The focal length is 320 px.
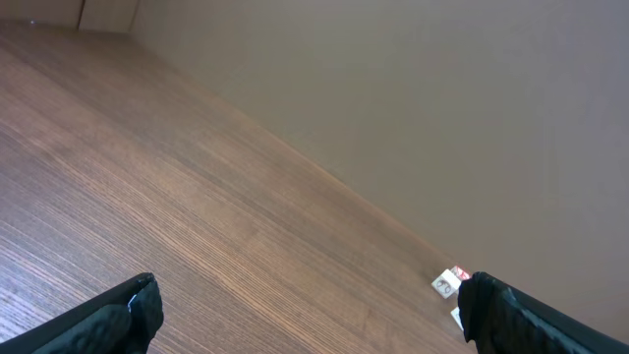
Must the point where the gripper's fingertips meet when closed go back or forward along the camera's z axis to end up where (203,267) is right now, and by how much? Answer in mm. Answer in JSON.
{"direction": "forward", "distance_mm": 207}

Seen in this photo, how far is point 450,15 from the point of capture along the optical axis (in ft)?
1.66

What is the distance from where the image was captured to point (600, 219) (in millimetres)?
545

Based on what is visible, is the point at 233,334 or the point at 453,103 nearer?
the point at 233,334

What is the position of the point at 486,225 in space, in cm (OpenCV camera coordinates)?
(32.2, 9.0, 59.9)

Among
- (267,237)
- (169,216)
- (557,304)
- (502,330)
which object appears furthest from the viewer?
(557,304)

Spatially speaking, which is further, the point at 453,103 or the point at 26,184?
the point at 453,103

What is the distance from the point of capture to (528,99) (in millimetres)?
514

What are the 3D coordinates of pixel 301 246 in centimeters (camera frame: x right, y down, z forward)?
(-1.8, 8.8, 41.1)

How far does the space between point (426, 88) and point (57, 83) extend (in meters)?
0.54

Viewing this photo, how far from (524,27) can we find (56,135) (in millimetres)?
641

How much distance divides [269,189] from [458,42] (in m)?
0.38

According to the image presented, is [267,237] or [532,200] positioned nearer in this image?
[267,237]

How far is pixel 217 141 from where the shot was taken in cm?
50.7

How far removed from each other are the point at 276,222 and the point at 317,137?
255 mm

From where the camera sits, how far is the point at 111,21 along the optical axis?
60.1cm

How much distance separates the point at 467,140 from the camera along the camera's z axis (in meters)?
0.56

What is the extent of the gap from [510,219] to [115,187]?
624 millimetres

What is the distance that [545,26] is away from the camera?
478mm

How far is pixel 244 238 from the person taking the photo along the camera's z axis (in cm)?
36.4

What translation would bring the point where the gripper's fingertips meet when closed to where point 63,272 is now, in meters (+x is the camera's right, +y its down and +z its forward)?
(-0.185, 0.036, 0.137)

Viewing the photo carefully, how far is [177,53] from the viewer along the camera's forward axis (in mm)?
645

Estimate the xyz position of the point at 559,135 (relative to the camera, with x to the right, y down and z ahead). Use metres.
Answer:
(0.402, -0.070, 0.519)

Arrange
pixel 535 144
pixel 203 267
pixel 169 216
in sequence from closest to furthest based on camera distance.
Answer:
pixel 203 267 < pixel 169 216 < pixel 535 144

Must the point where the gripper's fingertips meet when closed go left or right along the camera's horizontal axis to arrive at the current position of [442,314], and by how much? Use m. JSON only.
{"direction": "right", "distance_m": 0.187}

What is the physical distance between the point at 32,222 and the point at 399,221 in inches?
21.91

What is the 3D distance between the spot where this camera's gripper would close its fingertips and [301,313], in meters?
0.25
